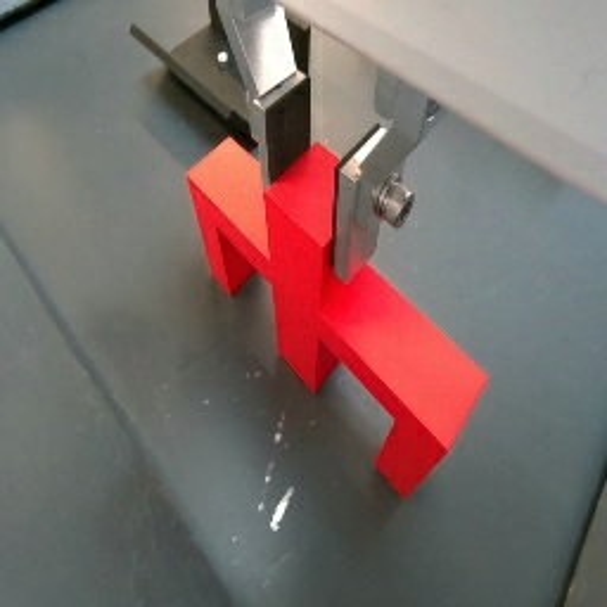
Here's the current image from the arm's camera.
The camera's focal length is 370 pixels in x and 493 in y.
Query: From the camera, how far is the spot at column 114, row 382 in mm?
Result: approx. 217 mm
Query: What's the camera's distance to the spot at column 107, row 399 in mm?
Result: approx. 213 mm
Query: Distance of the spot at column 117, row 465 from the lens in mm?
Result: approx. 181 mm
